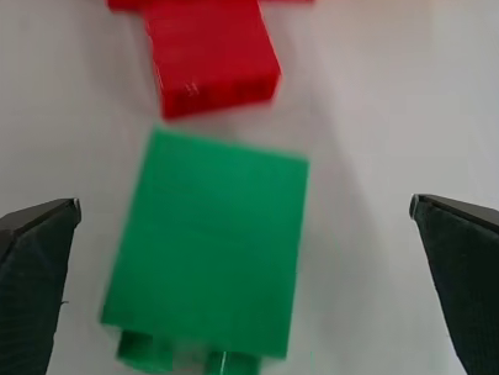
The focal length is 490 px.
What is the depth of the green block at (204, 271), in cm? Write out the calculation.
True size: about 4.6 cm
Edges: (190, 351), (229, 143)
Size in the image = sqrt((229 - 190)^2 + (351 - 143)^2) = 212 px
Distance from the camera = focal length * true size / size in the image = 490 * 4.6 / 212 = 10.6 cm
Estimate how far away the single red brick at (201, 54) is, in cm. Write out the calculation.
True size: about 3.5 cm
Edges: (153, 64), (272, 41)
Size in the image = sqrt((272 - 153)^2 + (64 - 41)^2) = 121 px
Distance from the camera = focal length * true size / size in the image = 490 * 3.5 / 121 = 14.2 cm
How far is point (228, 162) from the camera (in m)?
0.111
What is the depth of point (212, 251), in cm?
10.1
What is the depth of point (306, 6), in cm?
16.6
